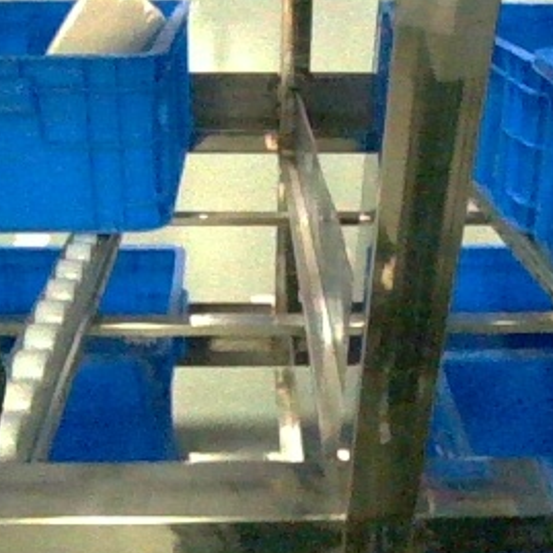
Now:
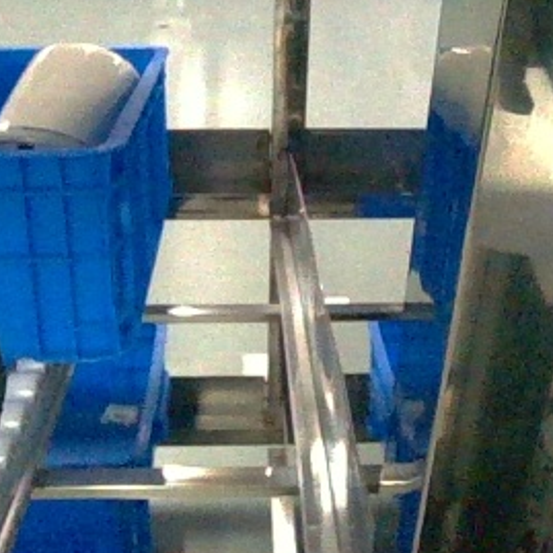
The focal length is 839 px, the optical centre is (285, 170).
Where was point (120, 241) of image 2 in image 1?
[159, 136]
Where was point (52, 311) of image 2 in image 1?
[104, 190]
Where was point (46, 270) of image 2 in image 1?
[100, 155]
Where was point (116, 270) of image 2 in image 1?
[156, 158]
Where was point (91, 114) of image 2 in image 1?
[126, 48]
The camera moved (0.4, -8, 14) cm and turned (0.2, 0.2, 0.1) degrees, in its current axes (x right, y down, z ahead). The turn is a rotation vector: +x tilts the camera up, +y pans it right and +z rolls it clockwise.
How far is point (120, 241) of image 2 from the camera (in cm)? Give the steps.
Same point in image 1: (159, 136)
Lens distortion: small
Without the rotation = (159, 136) rotated by (-0.2, -0.2, -0.1) degrees = (156, 139)
Parallax in y = 139 - 241 = -102 px
Pixels from centre = 139 - 170 = -31 px
Depth = (focal length * move down - pixels from centre * move ahead) / parallax = (839 * (-8) - (-31) * 14) / (-102) = (-6712 - (-434)) / (-102) = -6278 / (-102) = 61.5 cm
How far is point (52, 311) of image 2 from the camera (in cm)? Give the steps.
Same point in image 1: (104, 190)
Lens distortion: small
Without the rotation = (104, 190) rotated by (-0.2, -0.2, -0.1) degrees = (101, 193)
Parallax in y = 193 - 311 = -118 px
Pixels from centre = 193 - 170 = 23 px
Depth = (focal length * move down - pixels from centre * move ahead) / parallax = (839 * (-8) - 23 * 14) / (-118) = (-6712 - 322) / (-118) = -7034 / (-118) = 59.6 cm
